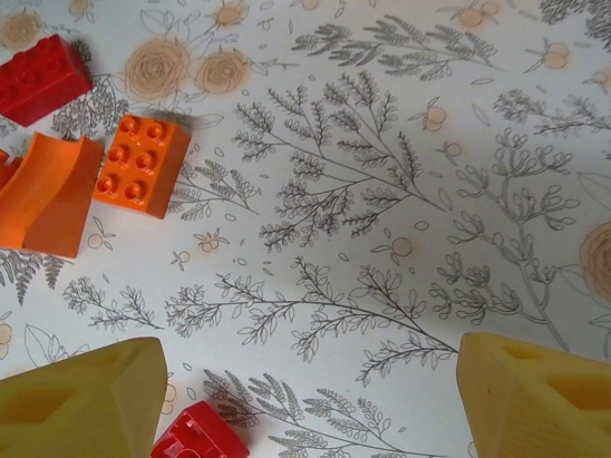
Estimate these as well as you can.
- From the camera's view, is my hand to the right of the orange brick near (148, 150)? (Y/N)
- Y
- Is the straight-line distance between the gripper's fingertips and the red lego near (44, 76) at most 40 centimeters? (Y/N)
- Y
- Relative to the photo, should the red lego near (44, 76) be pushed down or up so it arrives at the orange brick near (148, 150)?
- Down
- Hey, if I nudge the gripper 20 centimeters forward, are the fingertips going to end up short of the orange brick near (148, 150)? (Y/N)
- N
